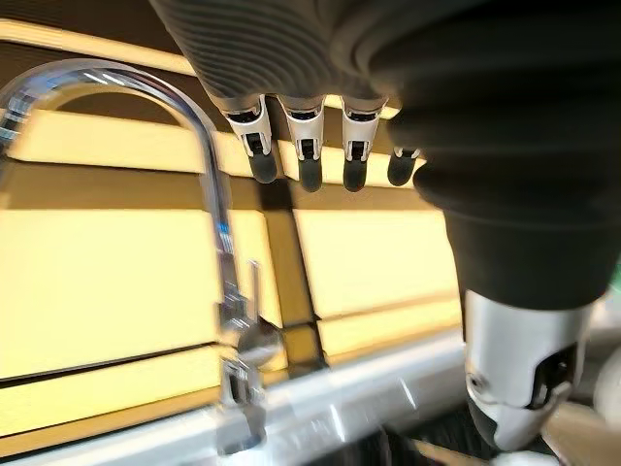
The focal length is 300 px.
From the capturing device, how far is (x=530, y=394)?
0.095m

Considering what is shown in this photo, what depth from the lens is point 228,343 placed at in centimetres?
26.1

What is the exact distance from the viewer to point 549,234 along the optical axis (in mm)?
66

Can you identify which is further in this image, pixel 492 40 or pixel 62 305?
pixel 62 305

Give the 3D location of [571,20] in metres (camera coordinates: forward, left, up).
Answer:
(0.045, -0.039, 0.035)

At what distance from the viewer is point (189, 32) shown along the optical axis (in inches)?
2.92

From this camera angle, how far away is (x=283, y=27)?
6.7 cm

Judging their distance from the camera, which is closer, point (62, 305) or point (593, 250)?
point (593, 250)

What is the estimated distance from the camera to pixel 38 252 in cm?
23.6

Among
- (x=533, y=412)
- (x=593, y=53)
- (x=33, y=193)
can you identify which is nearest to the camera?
(x=593, y=53)

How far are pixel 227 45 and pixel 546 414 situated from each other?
0.143 meters

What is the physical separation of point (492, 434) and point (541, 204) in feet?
0.316

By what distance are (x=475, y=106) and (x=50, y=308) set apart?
305 millimetres

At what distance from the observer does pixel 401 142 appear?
0.240 feet

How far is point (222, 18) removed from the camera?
0.068m

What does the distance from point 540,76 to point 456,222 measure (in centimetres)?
3.5

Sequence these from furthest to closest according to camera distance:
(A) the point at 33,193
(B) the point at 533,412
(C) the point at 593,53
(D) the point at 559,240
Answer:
1. (A) the point at 33,193
2. (B) the point at 533,412
3. (D) the point at 559,240
4. (C) the point at 593,53

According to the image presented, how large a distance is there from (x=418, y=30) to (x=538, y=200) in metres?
0.041

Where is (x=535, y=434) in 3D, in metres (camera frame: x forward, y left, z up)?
(0.105, -0.075, -0.064)

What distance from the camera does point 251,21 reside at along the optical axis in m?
0.067

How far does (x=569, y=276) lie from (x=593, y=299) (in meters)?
0.012

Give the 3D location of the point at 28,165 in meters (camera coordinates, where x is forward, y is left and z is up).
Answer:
(0.237, 0.226, 0.066)
